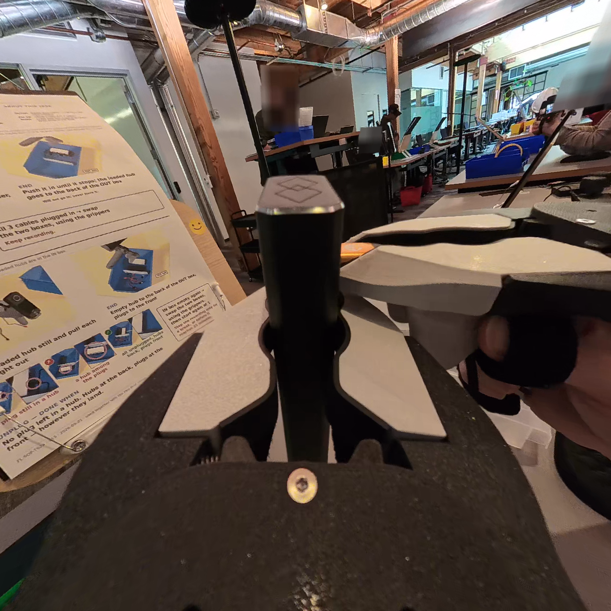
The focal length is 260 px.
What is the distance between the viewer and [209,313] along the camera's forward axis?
384 millimetres

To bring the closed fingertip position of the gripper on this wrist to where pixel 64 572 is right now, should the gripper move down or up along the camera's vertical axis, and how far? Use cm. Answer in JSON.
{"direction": "down", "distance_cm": 5.2}

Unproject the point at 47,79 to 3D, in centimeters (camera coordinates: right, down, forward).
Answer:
(-324.5, -284.1, 322.5)

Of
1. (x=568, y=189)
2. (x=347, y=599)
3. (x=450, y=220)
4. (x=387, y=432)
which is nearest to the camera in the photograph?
(x=347, y=599)

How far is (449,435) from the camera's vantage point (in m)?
0.062

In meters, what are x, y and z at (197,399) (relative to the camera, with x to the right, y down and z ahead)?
(-0.029, 0.026, 0.069)

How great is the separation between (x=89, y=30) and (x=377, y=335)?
4.502 meters

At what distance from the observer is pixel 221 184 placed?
2747mm

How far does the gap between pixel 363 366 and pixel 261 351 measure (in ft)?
0.110

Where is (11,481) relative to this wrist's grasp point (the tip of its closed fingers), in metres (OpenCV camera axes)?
(-0.278, 0.175, 0.099)

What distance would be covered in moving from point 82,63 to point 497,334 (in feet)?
14.589

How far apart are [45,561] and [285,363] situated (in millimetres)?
67

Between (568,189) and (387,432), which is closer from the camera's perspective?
(387,432)

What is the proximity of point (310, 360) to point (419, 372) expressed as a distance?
3.7 cm

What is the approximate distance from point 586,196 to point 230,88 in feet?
18.205

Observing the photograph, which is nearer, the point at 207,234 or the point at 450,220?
the point at 450,220

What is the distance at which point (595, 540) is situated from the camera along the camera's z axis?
232 millimetres

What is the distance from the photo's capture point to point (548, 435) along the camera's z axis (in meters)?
0.272

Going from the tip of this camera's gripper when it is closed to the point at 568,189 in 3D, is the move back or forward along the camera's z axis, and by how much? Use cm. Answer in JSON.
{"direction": "forward", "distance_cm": 99.4}

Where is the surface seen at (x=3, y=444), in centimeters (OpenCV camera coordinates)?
(-28.6, 13.1, 24.2)

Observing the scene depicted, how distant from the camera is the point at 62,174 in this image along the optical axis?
1.006ft

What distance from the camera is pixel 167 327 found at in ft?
1.135

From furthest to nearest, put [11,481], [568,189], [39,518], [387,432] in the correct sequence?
[568,189]
[39,518]
[11,481]
[387,432]

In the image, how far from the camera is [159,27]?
7.096 feet

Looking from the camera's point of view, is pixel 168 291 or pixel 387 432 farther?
pixel 168 291

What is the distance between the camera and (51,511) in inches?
13.94

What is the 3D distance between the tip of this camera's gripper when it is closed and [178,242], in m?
0.301
